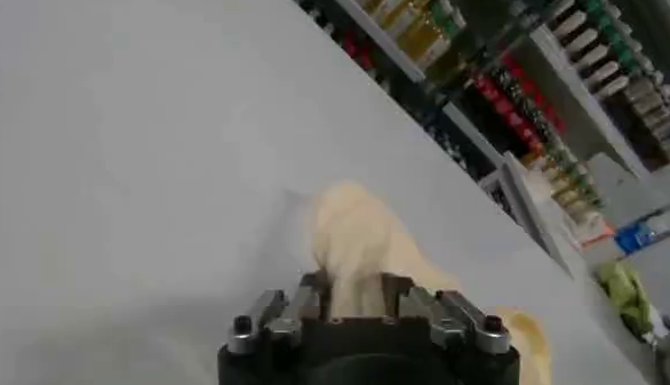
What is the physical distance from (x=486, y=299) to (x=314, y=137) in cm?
24.6

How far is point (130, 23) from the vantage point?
0.778 feet

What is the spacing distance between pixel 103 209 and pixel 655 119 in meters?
1.777

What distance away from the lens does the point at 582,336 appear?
0.581 meters

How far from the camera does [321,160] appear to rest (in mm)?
313

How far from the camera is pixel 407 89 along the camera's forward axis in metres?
1.383

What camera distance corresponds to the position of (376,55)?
1426 mm

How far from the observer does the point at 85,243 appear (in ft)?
0.477

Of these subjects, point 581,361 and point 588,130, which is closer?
point 581,361

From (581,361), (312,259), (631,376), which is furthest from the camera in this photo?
(631,376)

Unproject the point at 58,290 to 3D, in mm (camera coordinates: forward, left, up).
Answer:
(131, 97, -34)

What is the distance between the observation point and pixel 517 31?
1097 millimetres

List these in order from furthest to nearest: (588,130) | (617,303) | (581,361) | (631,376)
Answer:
(588,130), (617,303), (631,376), (581,361)

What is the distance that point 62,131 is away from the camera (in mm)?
162

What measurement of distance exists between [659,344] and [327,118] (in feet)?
3.535

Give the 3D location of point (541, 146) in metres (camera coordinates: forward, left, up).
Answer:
(1.437, -0.788, 0.175)

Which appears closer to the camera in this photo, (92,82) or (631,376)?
(92,82)

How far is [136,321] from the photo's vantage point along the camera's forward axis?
0.469 feet

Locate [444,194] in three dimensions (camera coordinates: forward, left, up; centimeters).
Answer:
(48.9, -14.1, -0.3)

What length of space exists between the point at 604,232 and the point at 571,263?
0.367 m

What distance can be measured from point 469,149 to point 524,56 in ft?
1.362

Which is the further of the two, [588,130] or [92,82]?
[588,130]

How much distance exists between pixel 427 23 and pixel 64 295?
129.4 cm
